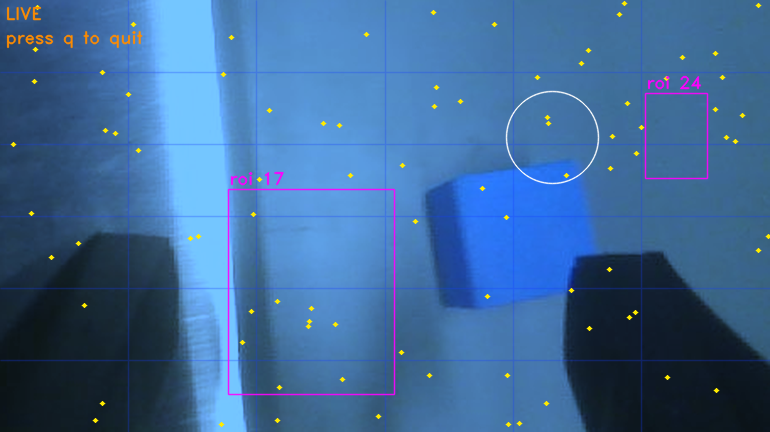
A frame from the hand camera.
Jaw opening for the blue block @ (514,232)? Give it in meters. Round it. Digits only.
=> 0.05
